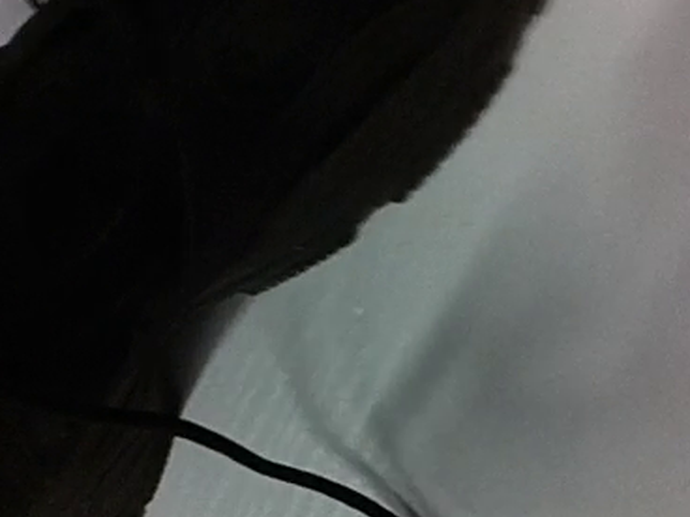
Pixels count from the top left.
Along the camera's viewing axis, the spot at pixel 340,192 is 15.5 cm out.
The spot at pixel 375,413 lies at roughly 16.1 cm from the camera.
Seen from the camera, the spot at pixel 203,218 lies at a depth of 14.0 cm.
